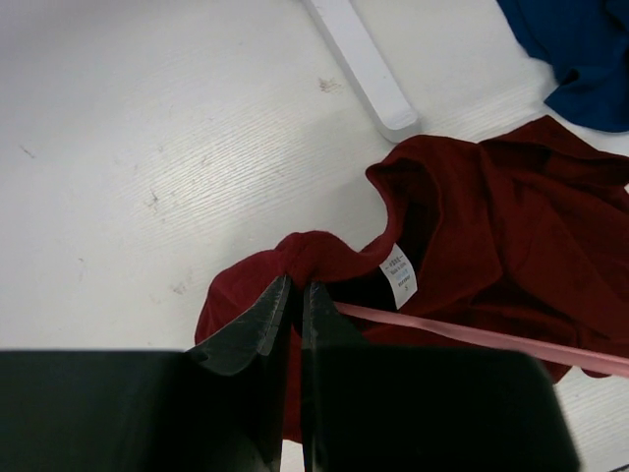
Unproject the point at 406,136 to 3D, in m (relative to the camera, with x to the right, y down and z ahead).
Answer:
(0.083, -0.092, 0.334)

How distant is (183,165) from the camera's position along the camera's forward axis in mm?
361

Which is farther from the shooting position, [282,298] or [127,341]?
[127,341]

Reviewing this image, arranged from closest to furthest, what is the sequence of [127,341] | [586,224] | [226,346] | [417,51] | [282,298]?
[226,346] < [282,298] < [586,224] < [417,51] < [127,341]

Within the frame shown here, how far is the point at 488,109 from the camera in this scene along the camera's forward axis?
13.57 inches

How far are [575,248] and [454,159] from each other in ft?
0.38

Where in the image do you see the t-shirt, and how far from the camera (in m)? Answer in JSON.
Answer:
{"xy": [314, 251], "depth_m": 0.148}

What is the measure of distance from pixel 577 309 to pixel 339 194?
21.1 cm

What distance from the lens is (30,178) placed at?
369mm

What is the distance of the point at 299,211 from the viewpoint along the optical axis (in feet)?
1.18

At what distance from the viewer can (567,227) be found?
31.1 centimetres

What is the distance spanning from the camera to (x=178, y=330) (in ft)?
1.22

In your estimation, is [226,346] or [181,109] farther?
[181,109]

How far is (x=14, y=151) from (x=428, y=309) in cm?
40.6

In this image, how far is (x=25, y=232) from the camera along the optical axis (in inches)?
14.66

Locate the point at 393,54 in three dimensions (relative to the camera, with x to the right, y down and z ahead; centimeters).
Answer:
(7.5, -16.9, 34.6)

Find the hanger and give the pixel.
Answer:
(472,334)

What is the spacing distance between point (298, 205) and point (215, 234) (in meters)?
0.08

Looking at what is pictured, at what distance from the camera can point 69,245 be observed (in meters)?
0.37

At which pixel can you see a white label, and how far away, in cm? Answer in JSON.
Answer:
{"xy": [398, 276], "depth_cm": 22.0}
